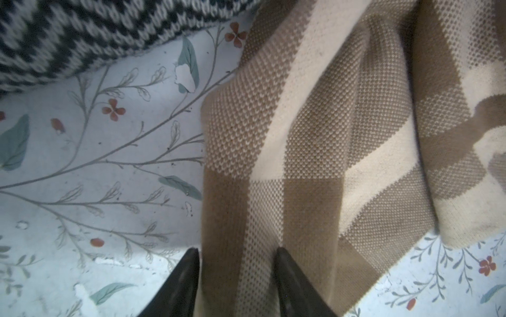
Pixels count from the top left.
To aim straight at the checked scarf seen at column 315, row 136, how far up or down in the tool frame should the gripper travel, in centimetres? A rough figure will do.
Up 5 cm.
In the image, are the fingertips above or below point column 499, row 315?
Above.
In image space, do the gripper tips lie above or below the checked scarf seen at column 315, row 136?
Below.
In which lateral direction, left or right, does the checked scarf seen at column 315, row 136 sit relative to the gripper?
Right.
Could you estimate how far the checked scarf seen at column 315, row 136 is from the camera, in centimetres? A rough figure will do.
About 10 cm.
